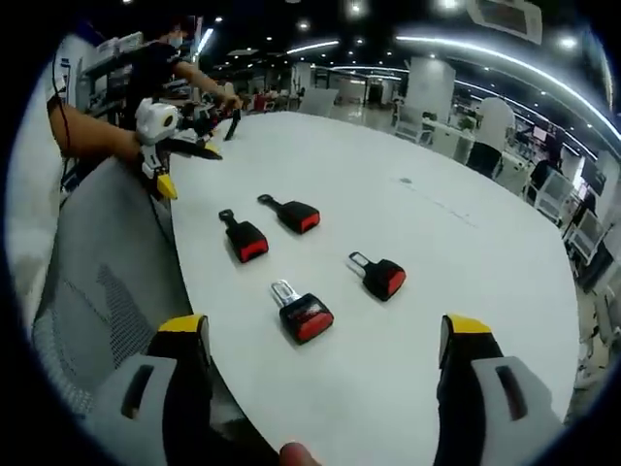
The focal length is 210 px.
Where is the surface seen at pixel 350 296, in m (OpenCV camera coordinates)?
(0.047, 0.087, 0.273)

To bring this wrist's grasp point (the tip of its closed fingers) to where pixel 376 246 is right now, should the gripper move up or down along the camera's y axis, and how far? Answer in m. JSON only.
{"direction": "up", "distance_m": 0.040}

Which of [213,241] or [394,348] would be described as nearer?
[394,348]

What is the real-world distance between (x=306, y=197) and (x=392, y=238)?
0.210 metres

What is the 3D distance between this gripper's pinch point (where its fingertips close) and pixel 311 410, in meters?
0.124

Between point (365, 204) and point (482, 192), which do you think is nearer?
point (365, 204)

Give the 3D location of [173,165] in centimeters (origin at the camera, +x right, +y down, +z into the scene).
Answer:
(-53.5, -25.4, 60.3)

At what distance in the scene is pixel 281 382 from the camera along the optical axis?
177 mm

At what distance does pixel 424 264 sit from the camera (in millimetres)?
325

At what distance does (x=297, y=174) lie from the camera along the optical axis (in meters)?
0.546

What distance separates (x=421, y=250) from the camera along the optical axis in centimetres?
35.3

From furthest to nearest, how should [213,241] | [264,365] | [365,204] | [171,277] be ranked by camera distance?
[365,204] → [213,241] → [171,277] → [264,365]

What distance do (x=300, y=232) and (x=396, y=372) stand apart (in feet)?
0.877

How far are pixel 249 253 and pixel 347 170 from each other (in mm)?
418

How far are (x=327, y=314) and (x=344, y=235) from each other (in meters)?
0.178

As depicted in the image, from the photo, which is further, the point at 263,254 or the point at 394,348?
the point at 263,254

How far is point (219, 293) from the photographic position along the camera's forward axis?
10.14 inches

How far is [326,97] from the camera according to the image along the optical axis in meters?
1.396

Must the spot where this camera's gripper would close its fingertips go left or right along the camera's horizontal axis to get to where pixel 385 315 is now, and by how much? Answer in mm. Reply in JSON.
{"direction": "right", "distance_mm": 88}

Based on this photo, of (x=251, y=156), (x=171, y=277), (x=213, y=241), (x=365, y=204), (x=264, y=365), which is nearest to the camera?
(x=264, y=365)

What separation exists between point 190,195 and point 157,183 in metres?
0.173

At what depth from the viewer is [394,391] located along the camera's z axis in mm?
169

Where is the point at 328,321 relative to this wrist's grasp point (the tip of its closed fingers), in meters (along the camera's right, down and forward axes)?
(0.010, 0.040, 0.098)

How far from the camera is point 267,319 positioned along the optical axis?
237 mm

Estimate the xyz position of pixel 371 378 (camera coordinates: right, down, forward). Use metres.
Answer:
(0.061, 0.162, 0.184)

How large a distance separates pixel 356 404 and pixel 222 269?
0.260 m

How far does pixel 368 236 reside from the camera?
14.73 inches
